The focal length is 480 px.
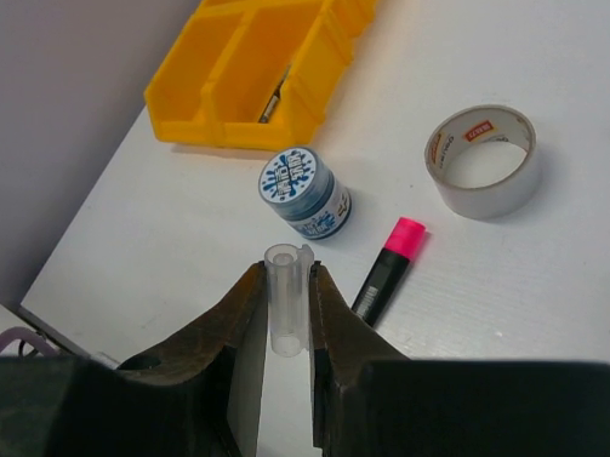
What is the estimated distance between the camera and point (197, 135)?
0.588 metres

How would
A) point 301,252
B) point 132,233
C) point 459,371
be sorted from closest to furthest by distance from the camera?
point 459,371
point 301,252
point 132,233

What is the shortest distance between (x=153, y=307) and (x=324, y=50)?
34.2cm

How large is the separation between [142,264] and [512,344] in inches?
16.59

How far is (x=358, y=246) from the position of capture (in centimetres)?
44.0

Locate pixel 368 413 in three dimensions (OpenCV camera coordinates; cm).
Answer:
(0.4, 1.3, 3.4)

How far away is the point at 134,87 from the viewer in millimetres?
789

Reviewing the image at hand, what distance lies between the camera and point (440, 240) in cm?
40.2

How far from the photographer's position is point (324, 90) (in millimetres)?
532

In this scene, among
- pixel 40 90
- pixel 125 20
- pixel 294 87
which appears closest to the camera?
pixel 294 87

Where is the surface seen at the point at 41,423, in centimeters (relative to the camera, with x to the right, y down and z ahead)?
(-1.8, 1.3, 3.2)

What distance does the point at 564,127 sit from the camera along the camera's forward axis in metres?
0.394

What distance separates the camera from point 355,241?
0.444 meters

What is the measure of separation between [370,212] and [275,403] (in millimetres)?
190

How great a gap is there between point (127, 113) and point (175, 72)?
196 mm

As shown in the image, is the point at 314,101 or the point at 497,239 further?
the point at 314,101

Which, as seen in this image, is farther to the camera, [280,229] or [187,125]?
[187,125]

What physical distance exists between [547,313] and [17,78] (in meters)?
0.705

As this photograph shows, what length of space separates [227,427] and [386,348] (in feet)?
0.100

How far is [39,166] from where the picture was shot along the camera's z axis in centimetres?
69.5

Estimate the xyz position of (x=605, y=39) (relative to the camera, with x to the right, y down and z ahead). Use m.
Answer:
(0.268, -0.168, 0.413)

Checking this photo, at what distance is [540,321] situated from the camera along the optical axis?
0.336 m

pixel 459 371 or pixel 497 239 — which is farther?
pixel 497 239
